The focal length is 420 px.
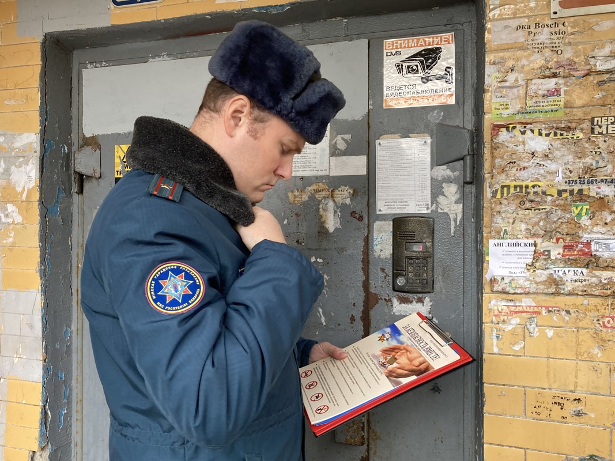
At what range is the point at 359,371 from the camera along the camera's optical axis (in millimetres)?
1305

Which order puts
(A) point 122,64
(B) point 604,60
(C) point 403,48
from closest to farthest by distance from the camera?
(B) point 604,60, (C) point 403,48, (A) point 122,64

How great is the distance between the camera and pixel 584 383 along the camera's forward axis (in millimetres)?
1414

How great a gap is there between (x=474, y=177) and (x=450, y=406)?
92 centimetres

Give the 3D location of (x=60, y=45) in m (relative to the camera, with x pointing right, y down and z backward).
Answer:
(-1.22, -0.91, -2.08)

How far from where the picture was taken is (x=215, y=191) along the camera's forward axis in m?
0.93

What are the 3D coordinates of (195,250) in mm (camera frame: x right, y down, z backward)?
(-221, 39, -828)

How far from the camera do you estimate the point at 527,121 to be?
57.6 inches

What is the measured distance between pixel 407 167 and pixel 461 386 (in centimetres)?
91

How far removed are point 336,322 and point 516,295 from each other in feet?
2.35

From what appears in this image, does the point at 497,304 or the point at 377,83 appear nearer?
the point at 497,304

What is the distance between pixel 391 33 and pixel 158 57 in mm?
1092

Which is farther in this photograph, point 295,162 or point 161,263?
point 295,162

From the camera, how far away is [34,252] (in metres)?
2.01

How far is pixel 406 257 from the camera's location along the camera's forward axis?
1.73 metres

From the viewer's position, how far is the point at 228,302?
82 centimetres

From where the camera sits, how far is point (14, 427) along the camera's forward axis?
2.03m

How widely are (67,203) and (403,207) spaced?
1.65 meters

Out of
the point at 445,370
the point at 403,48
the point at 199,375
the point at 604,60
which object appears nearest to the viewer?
the point at 199,375

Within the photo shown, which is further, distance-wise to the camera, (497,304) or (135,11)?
(135,11)

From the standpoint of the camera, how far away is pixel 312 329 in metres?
1.85

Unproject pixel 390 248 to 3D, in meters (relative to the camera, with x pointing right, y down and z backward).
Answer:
(0.35, 0.07, -1.76)

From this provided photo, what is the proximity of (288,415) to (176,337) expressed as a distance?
466 millimetres
